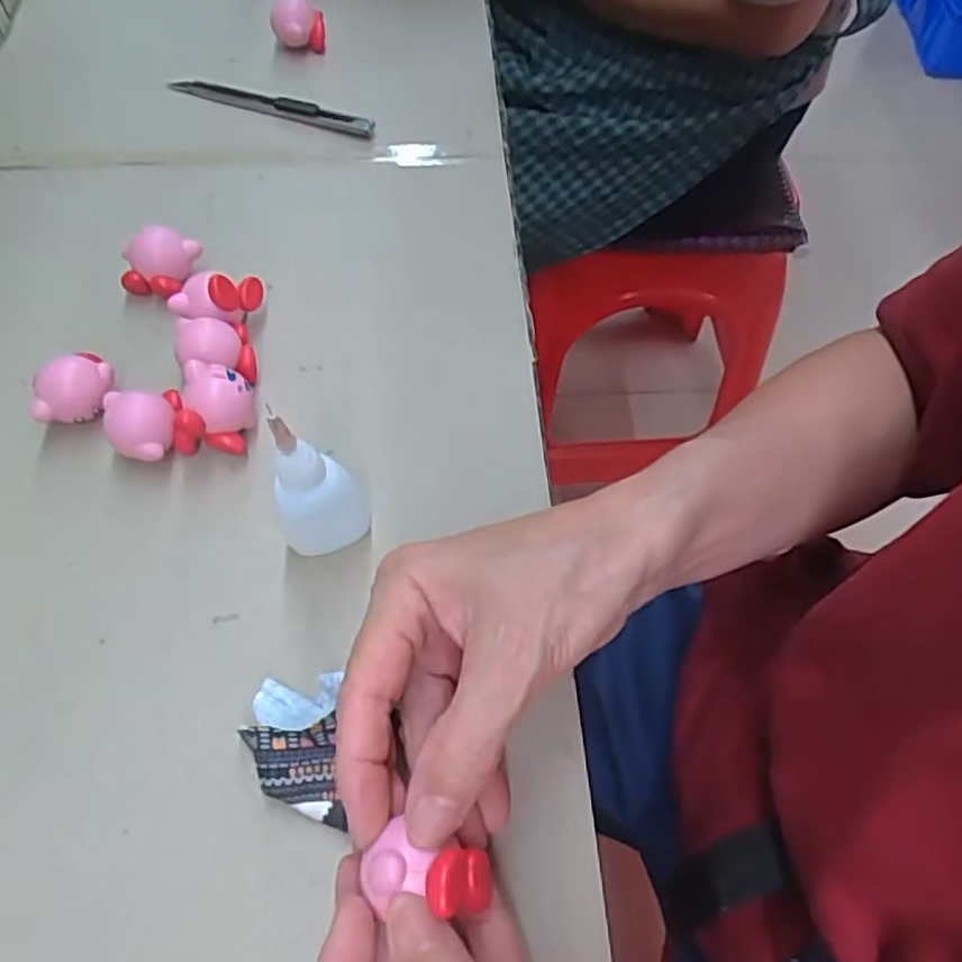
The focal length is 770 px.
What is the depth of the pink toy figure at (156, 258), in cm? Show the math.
Opposite edges: (174, 229), (140, 296)
True size parallel to the image plane ≈ 3.8 cm
Size in the image = √((174 − 140)² + (296 − 229)²) = 75 px
Distance = focal length × true size / size in the image = 770 × 3.8 / 75 = 39.0 cm
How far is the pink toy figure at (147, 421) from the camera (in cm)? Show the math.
Opposite edges: (102, 426), (204, 426)
True size parallel to the image plane ≈ 4.5 cm
Size in the image = 204 − 102 = 102 px
Distance = focal length × true size / size in the image = 770 × 4.5 / 102 = 34.0 cm
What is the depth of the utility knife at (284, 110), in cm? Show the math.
Opposite edges: (176, 80), (374, 129)
True size parallel to the image plane ≈ 12.5 cm
Size in the image = √((374 − 176)² + (129 − 80)²) = 204 px
Distance = focal length × true size / size in the image = 770 × 12.5 / 204 = 47.2 cm
